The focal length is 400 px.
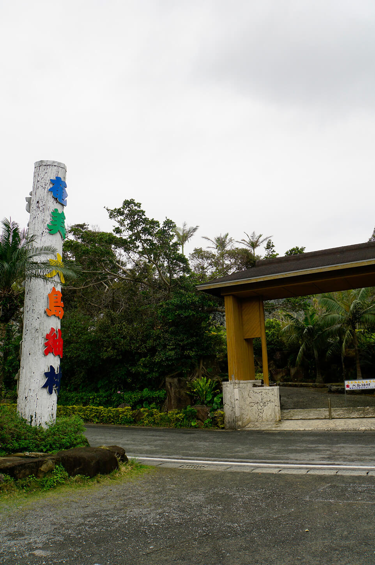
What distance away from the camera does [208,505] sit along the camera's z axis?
493cm

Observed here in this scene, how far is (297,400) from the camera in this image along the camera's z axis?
16.8 m

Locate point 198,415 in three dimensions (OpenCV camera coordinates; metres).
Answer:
(0.38, 4.40, 13.37)

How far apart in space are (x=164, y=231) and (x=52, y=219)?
7959 millimetres

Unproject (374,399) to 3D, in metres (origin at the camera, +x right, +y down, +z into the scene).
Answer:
(7.34, 4.62, 15.88)

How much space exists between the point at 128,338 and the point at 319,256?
7.78m

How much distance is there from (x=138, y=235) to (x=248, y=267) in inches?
285

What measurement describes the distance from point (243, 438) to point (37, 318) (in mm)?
6063

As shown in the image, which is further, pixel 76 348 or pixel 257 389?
pixel 76 348

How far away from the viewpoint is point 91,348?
16719 millimetres

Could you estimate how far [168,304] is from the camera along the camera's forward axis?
49.5 ft

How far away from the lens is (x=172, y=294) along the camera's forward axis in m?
16.2

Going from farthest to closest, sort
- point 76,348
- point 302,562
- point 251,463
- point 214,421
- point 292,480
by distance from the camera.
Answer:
point 76,348, point 214,421, point 251,463, point 292,480, point 302,562

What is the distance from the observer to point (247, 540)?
3779 mm

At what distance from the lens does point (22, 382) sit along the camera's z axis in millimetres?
7477

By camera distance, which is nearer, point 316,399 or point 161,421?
point 161,421

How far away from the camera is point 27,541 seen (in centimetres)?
400

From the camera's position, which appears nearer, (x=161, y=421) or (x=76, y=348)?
(x=161, y=421)

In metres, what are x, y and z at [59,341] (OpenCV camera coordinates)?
(-2.54, 1.18, 8.01)

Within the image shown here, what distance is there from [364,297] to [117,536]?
58.2 ft

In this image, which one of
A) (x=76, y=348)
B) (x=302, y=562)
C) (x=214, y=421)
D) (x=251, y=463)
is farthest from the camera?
(x=76, y=348)

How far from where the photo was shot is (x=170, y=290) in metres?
16.8

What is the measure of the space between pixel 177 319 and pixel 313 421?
5833 mm
